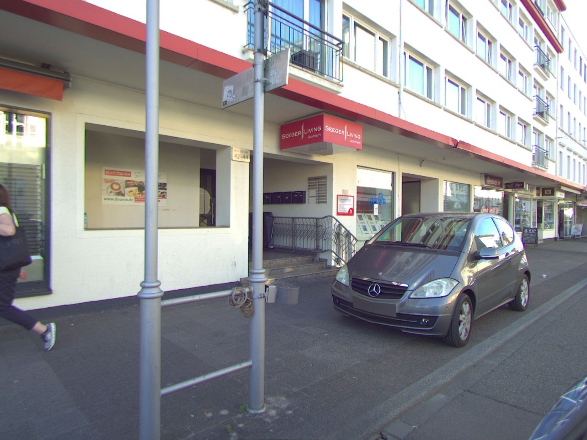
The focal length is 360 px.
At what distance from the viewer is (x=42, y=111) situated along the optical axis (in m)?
4.81

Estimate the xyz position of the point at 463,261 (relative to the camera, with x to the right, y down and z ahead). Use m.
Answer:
(2.07, 0.49, 4.54)

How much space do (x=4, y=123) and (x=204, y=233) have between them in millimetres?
6566

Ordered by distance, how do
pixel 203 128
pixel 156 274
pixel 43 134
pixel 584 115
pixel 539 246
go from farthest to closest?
pixel 584 115, pixel 539 246, pixel 203 128, pixel 156 274, pixel 43 134

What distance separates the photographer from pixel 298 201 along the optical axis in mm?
9797

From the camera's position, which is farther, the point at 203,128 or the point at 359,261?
the point at 203,128

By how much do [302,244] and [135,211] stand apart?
430cm

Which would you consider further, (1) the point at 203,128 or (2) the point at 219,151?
(2) the point at 219,151

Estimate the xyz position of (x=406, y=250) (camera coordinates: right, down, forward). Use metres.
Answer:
(1.49, 0.39, 4.89)

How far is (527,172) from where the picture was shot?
55.4 ft

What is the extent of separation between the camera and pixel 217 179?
7.21 metres

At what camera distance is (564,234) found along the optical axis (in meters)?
28.3

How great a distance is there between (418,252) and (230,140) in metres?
3.99

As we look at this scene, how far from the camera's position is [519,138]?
19.5 meters

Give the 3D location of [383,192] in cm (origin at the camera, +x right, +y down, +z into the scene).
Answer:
(262, -77, 1078)

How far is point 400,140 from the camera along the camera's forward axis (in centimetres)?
969

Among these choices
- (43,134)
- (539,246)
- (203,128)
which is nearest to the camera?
(43,134)

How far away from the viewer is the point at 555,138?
1017 inches

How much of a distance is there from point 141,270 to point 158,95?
4224 millimetres

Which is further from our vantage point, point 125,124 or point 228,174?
point 228,174

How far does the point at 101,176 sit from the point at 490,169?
15.1m

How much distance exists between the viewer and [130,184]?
296 inches

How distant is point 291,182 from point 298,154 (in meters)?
2.06
